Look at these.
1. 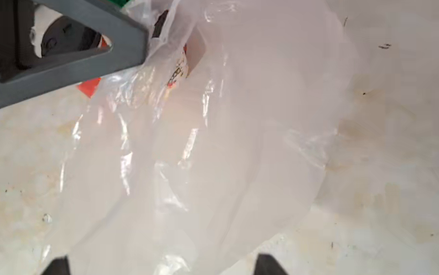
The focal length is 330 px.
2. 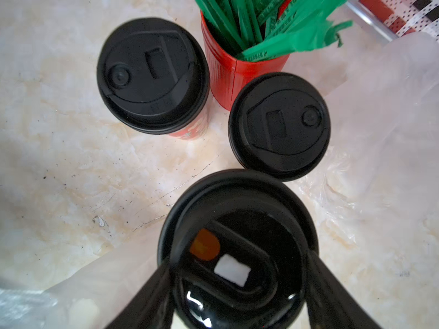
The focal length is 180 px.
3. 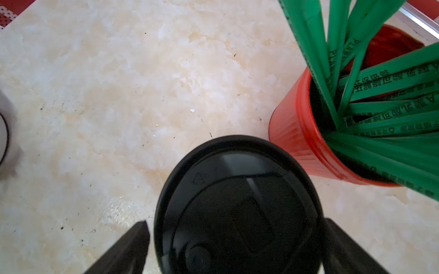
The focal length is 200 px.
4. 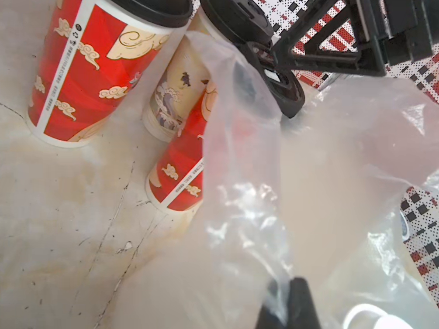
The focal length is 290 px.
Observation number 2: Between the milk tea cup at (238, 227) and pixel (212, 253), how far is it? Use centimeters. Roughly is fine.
2
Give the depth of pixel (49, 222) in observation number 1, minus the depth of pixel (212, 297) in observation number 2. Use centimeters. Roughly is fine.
40
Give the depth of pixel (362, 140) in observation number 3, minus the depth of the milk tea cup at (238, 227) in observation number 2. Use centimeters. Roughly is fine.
6
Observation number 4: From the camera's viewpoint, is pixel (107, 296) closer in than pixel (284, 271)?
No.
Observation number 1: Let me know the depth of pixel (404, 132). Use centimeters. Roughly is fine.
47
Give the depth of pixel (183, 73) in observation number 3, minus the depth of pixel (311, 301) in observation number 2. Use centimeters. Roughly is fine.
22
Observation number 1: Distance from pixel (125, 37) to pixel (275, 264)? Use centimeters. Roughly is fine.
9
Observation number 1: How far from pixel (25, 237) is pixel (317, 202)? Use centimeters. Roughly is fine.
43
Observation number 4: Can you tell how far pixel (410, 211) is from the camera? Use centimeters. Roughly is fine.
68
